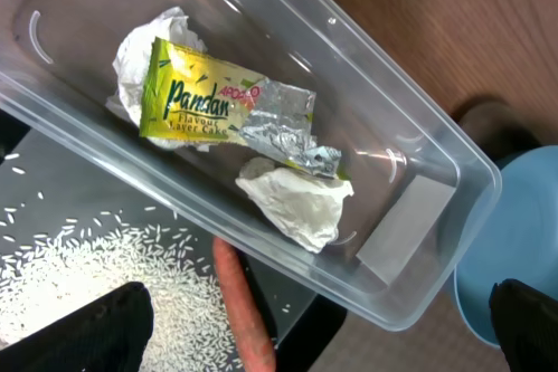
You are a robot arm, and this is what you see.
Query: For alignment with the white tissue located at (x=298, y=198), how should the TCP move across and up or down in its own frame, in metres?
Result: left: 0.015 / down: 0.060
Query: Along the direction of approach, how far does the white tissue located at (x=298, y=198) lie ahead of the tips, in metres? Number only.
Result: 0.156
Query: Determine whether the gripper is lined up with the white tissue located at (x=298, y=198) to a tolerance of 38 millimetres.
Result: No.
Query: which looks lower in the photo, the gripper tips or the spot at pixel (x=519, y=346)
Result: The spot at pixel (x=519, y=346).
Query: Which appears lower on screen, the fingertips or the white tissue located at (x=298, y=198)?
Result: The fingertips.
